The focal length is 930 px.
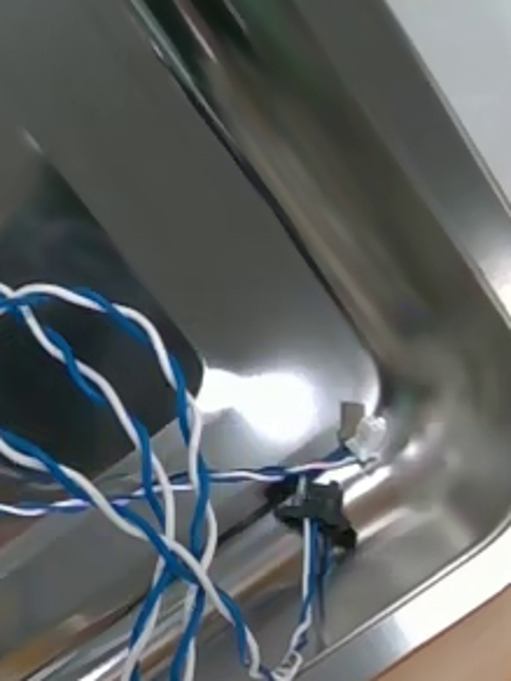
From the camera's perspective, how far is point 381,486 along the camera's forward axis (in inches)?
7.64

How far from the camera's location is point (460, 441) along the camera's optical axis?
188 mm

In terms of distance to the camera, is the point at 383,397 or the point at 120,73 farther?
the point at 383,397

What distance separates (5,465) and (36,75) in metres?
0.077

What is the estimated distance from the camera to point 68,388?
0.608 ft

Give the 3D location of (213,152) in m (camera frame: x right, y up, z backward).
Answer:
(-0.008, 0.036, -0.182)

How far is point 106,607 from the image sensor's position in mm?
196

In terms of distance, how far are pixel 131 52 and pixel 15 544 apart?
10.2cm

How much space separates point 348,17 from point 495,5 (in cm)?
4.9

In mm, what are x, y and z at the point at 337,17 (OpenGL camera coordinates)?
(12, 50, -152)

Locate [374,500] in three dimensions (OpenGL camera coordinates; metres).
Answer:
(0.024, -0.033, -0.193)

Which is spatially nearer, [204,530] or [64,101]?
[64,101]

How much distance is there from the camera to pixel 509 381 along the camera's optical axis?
176 millimetres

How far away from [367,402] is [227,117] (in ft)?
0.213

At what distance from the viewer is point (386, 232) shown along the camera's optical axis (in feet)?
0.579

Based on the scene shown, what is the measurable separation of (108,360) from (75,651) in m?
0.066

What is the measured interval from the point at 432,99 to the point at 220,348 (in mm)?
63

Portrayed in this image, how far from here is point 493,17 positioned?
0.619 feet

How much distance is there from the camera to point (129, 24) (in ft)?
0.572

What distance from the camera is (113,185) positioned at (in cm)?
18.0
